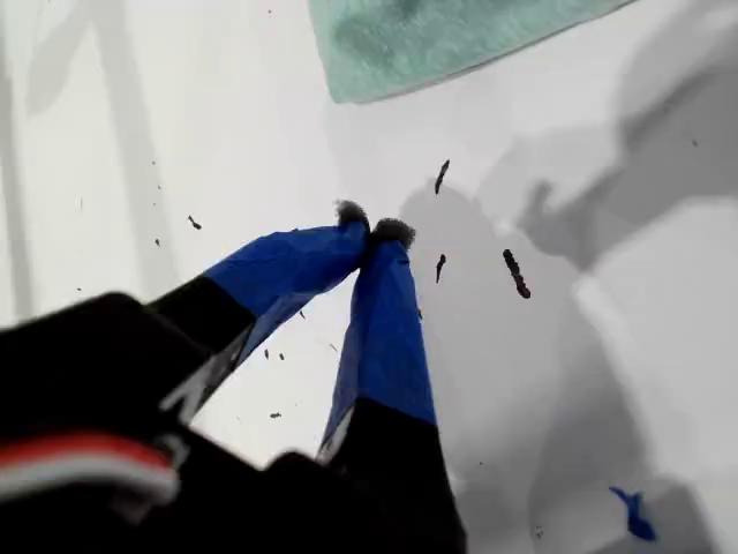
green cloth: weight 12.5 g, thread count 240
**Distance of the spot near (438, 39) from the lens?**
169 mm

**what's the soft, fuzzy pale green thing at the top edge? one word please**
cloth

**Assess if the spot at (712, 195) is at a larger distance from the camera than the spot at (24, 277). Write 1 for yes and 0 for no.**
0

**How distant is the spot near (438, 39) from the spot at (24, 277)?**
337 mm

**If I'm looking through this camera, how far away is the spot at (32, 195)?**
357 mm

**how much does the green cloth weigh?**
the green cloth weighs 12.5 g.

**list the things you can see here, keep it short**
gripper, green cloth, dark bits, blue scrap

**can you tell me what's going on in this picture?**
a black gripper with blue-wrapped fingertips is over a white surface scattered with small dark bits, with a mint green cloth at the top.

